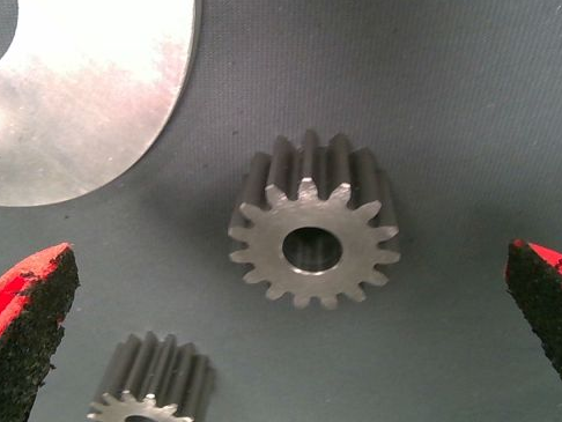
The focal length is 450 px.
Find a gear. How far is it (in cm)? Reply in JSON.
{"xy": [313, 216], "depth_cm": 10.5}
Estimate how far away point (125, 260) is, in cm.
15.6
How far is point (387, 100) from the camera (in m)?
0.12
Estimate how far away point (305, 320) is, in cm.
15.8
